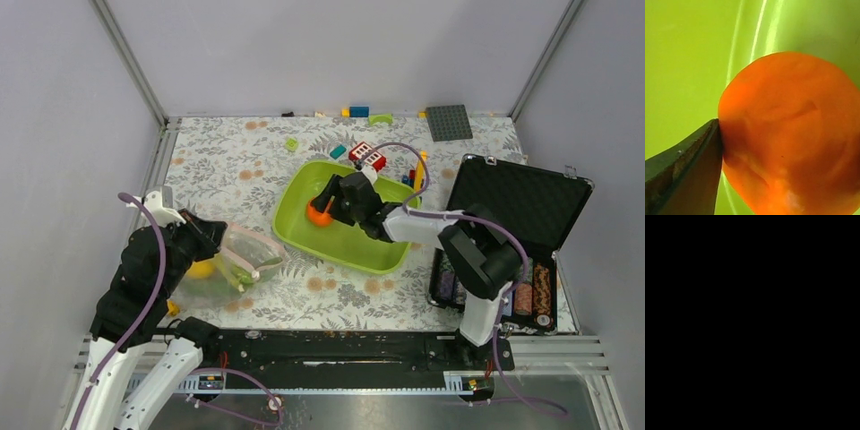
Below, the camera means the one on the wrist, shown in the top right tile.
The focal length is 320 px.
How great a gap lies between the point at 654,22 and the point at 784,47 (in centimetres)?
7.8

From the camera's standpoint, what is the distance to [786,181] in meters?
0.120

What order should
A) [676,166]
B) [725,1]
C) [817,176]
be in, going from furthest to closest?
[725,1] → [817,176] → [676,166]

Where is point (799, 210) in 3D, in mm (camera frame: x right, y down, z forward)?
(18, 39, 122)

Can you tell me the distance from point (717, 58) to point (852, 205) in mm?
130

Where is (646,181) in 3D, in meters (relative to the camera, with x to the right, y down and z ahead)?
(-0.025, 0.018, 0.081)

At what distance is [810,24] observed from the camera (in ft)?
0.603

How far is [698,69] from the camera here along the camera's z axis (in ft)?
0.692

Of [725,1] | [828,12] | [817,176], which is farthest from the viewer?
[725,1]

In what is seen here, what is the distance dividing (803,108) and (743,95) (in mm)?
26

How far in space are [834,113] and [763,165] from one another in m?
0.034

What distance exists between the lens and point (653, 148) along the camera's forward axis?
217mm

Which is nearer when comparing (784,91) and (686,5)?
(784,91)

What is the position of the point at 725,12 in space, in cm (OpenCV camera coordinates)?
(-1.7, -6.0, 19.9)

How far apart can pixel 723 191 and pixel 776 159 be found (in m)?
0.137

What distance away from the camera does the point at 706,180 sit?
0.122m

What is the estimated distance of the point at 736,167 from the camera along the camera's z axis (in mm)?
136

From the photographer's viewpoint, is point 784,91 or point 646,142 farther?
point 646,142

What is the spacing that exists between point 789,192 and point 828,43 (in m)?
0.094

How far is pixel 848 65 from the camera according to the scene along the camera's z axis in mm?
170

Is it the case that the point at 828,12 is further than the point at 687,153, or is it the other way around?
the point at 828,12

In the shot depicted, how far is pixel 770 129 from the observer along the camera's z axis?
12.3cm

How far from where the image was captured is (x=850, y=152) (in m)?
0.121
